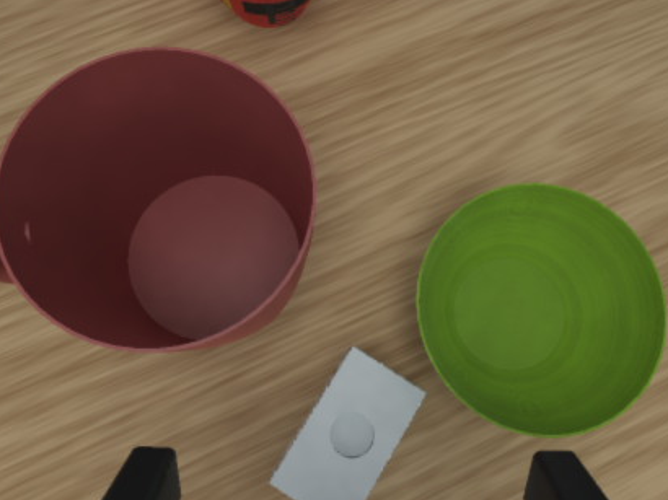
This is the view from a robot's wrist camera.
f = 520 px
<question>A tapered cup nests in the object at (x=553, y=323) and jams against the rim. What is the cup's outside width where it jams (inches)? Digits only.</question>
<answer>3.7</answer>
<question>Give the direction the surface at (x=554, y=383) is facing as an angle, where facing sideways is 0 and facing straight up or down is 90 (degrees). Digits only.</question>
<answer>42</answer>
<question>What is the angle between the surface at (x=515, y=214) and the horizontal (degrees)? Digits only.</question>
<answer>56</answer>
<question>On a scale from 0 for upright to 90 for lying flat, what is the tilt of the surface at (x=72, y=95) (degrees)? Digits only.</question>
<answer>1</answer>
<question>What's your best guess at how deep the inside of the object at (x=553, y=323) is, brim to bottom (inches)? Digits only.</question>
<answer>1.3</answer>
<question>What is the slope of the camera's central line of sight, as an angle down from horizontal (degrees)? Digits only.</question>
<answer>77</answer>
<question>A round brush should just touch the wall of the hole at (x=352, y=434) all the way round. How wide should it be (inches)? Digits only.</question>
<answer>0.7</answer>
